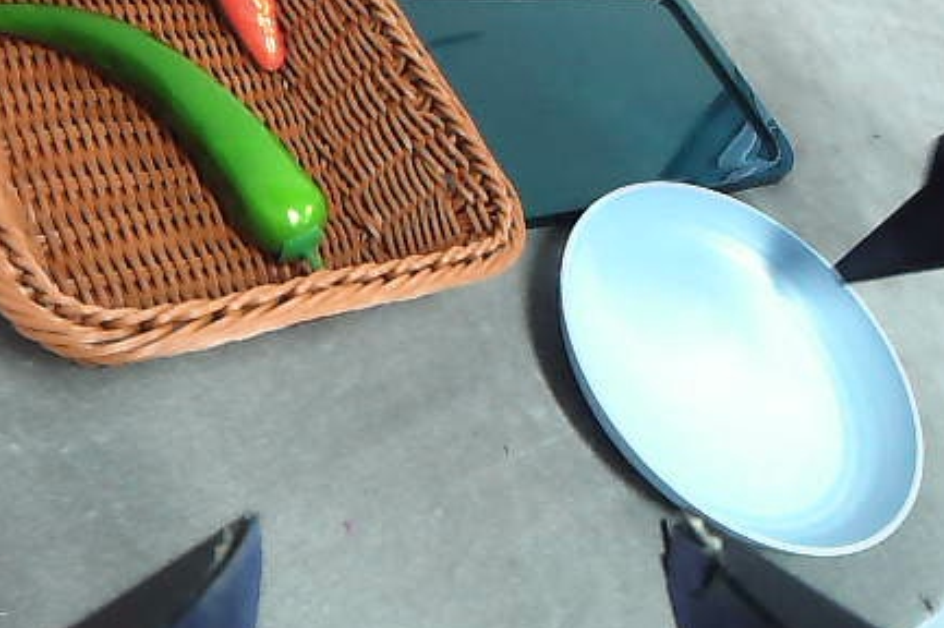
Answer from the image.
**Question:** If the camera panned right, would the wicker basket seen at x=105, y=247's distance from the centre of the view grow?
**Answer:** yes

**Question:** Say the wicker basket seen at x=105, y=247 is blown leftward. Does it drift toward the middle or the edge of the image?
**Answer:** the edge

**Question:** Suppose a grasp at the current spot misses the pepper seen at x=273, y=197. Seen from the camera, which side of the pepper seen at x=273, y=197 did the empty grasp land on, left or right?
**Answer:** right

